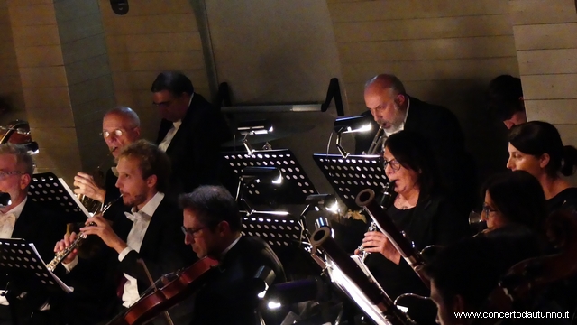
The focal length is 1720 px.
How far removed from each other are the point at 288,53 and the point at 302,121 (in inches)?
21.0

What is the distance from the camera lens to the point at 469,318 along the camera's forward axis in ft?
14.1

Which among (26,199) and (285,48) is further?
(285,48)

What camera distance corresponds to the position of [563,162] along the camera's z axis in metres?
7.39

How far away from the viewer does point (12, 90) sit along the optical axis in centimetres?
1501

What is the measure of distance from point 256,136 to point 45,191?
9.31 feet

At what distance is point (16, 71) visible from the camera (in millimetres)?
14969

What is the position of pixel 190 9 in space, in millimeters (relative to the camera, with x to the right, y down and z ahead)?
(-744, -1162, 13086)

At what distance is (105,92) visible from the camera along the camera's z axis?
13375 millimetres

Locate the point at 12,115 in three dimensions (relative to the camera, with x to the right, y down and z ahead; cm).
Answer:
(-240, -41, 1493)

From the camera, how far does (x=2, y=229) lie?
9703mm

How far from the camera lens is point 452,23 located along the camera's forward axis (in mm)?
10961

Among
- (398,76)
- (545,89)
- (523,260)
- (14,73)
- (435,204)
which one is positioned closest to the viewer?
(523,260)

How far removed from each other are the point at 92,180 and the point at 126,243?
182 cm

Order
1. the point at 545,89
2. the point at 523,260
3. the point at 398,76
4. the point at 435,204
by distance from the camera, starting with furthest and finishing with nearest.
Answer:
the point at 398,76 > the point at 545,89 > the point at 435,204 > the point at 523,260

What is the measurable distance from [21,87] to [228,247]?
8.23m

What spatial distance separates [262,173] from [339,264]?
136 inches

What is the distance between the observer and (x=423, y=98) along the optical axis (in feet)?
37.9

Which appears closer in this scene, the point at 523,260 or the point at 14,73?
the point at 523,260

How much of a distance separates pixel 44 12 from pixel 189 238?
5.67 m

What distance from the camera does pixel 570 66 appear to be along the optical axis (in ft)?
28.4

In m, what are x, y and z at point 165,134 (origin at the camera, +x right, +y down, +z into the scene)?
(-0.85, -0.20, 11.84)

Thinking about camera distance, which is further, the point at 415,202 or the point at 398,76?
the point at 398,76
